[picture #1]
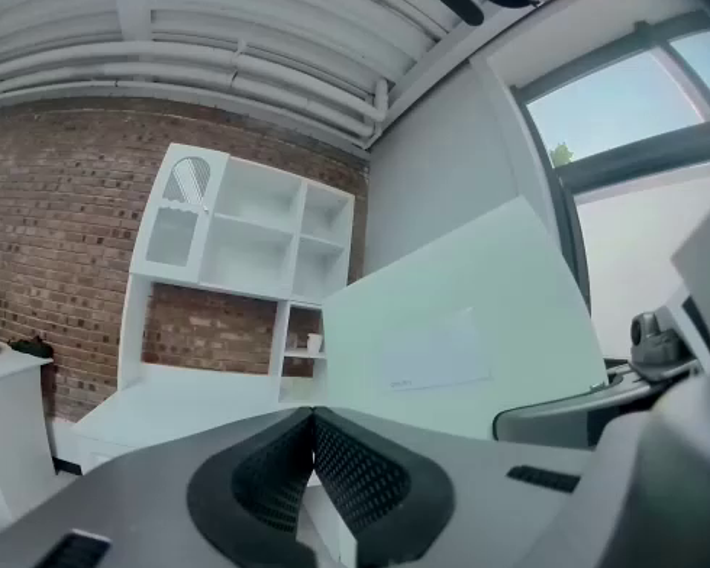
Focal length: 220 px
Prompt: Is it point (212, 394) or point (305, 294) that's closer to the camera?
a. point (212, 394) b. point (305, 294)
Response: a.

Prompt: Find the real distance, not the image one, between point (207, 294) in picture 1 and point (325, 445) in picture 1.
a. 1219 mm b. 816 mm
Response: a.

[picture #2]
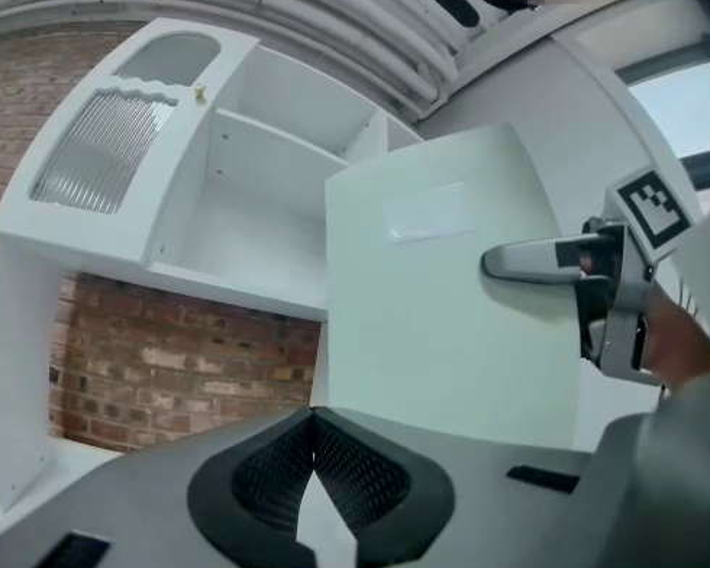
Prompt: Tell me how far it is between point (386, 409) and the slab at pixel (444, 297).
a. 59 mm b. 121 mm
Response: b.

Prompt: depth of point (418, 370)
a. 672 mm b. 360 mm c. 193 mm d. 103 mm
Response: c.

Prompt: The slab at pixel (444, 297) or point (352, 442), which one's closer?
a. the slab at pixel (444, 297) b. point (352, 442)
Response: b.

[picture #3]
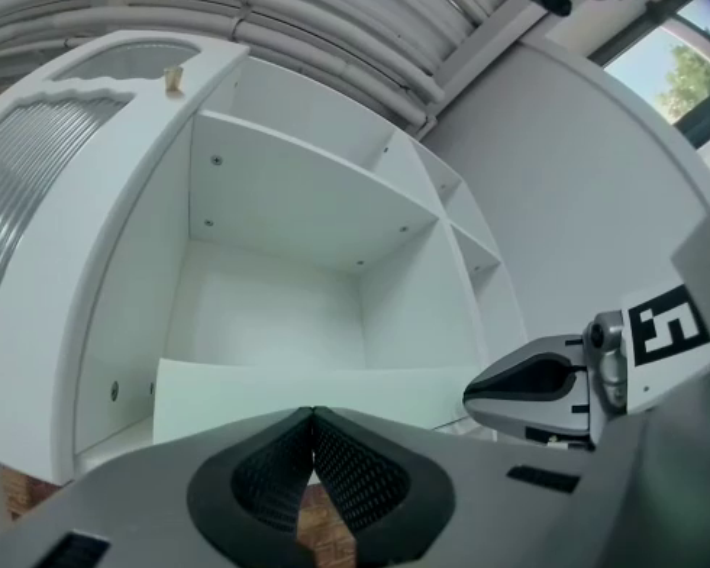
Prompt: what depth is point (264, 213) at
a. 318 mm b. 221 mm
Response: a.

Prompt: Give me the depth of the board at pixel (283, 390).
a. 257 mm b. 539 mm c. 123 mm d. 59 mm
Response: c.

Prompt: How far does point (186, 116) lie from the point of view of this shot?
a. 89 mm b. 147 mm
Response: b.

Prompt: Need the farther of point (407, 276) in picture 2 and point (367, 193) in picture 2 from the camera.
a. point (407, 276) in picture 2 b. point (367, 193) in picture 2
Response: b.

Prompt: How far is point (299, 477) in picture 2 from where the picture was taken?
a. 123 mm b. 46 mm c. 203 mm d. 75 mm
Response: d.

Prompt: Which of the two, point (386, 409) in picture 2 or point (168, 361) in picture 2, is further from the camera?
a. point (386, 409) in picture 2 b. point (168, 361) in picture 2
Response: b.

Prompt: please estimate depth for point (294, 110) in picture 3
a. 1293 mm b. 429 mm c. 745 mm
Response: b.

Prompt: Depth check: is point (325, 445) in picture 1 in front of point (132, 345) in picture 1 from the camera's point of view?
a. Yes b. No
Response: a.

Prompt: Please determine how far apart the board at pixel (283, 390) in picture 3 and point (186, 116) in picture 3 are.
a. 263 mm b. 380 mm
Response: a.

